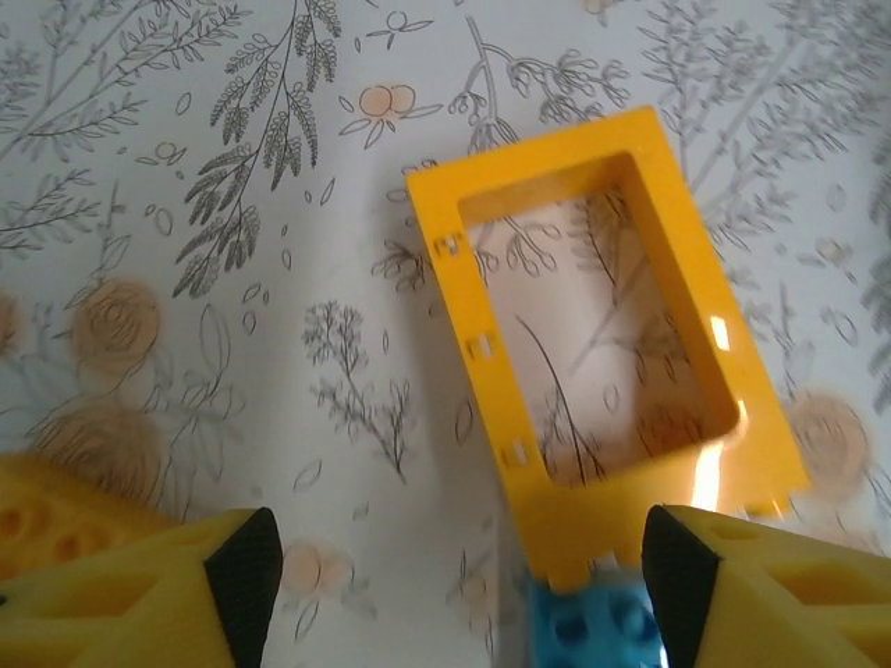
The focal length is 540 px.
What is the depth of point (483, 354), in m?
0.12
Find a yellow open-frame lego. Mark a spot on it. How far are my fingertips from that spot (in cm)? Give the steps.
Where the fingertips would meet: pixel (460, 533), depth ≈ 9.4 cm
Yellow open-frame lego: pixel (749, 466), depth ≈ 11.7 cm
Ahead = object depth - fingertip depth = 11.7 - 9.4 = 2.3 cm
Right of the fingertips ≈ 6.3 cm
Down from the fingertips ≈ -0.6 cm
Distance = √(ahead² + right² + down²) = √(2.3² + 6.3² + (-0.6)²) = 6.7 cm
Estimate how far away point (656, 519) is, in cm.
8.8
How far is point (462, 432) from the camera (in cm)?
15.1
